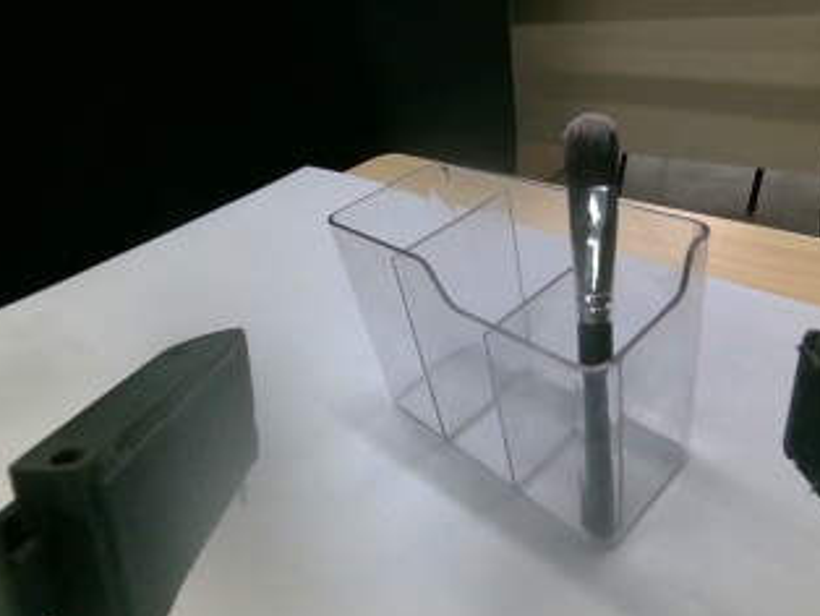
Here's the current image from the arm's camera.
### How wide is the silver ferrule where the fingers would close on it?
Approximately 0.014 m.

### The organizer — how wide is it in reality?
Approximately 0.129 m.

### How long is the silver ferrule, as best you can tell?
Approximately 0.045 m.

